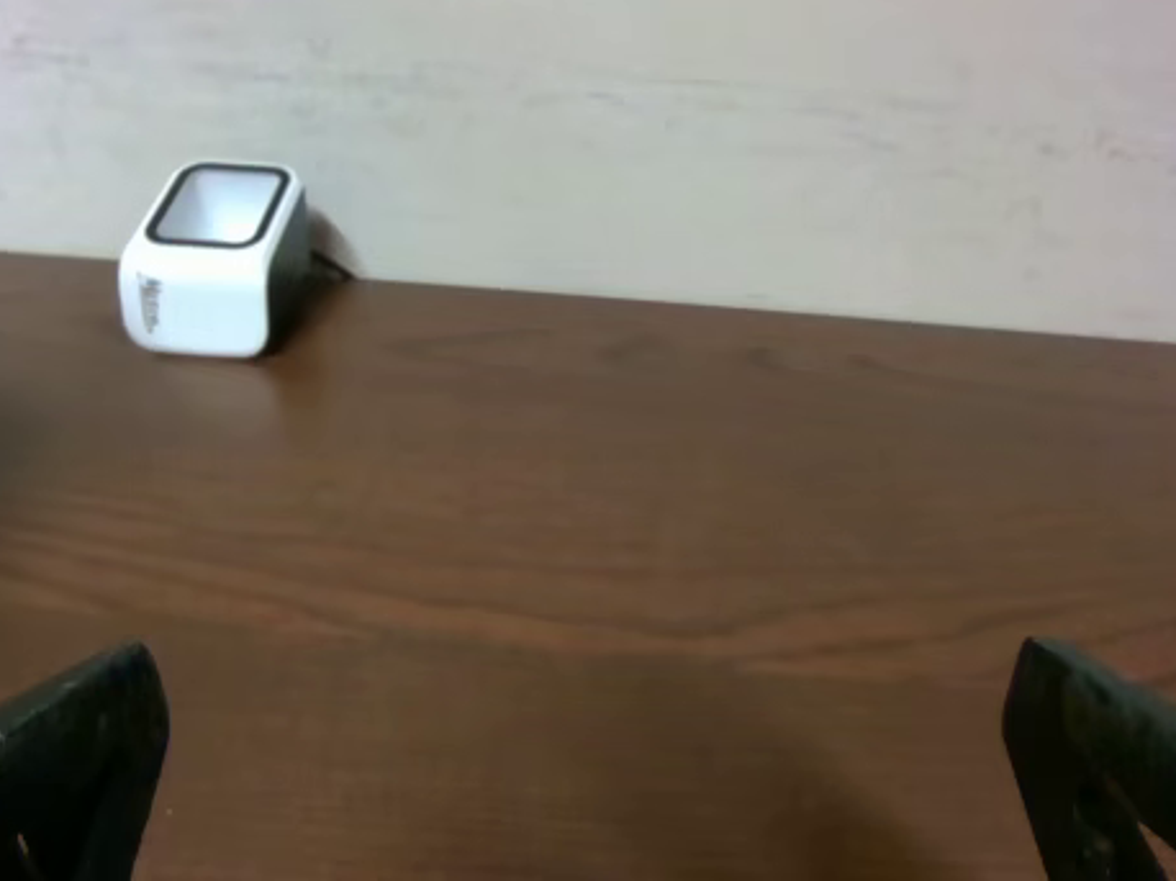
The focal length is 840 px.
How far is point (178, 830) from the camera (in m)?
0.247
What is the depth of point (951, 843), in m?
0.257
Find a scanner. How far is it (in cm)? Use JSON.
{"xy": [222, 260], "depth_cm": 46.9}
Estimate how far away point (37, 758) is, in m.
0.076
